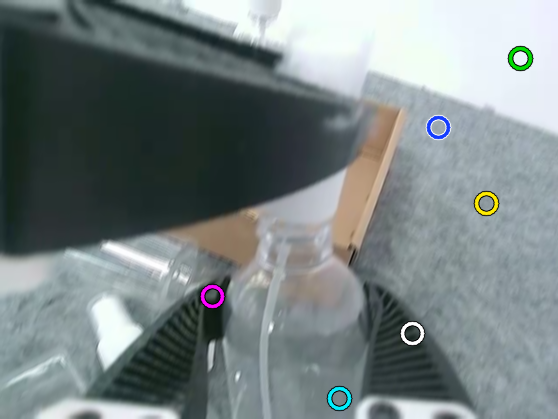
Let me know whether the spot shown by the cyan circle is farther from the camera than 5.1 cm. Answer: Yes.
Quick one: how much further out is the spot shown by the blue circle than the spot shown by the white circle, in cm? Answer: Around 28.0 cm deeper.
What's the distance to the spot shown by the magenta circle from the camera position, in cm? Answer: Its depth is about 11.6 cm.
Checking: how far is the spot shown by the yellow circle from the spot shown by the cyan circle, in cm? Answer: The distance is about 24.7 cm.
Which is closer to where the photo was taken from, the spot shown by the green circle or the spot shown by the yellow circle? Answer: The spot shown by the yellow circle is closer.
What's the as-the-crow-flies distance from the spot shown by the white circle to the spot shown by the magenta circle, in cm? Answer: Approximately 5.7 cm.
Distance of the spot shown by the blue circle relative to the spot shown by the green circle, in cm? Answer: 9.7 cm
